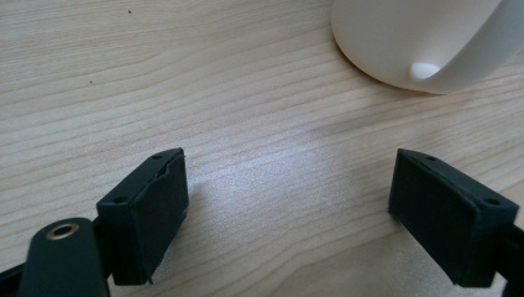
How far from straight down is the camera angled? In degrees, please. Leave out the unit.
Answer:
28
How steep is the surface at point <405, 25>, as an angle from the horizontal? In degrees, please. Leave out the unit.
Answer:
87
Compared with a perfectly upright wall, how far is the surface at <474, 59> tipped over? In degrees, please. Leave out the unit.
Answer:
12
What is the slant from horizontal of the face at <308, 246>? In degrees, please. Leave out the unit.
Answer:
0
